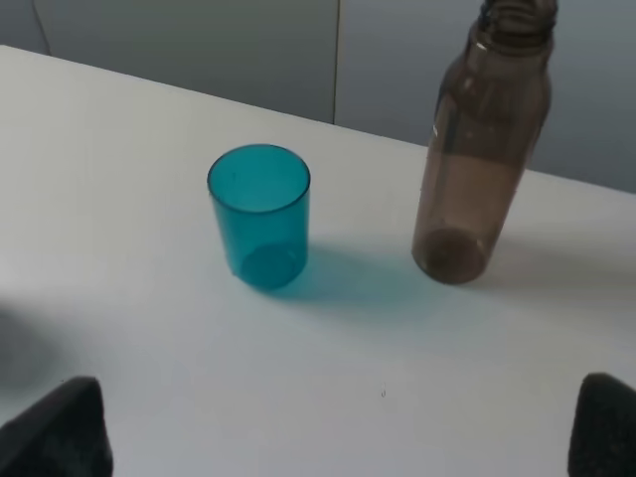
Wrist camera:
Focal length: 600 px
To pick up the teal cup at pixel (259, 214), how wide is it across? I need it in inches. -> 2.5 in
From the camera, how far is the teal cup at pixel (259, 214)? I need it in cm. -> 39.2 cm
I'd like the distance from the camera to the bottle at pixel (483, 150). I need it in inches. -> 14.0 in
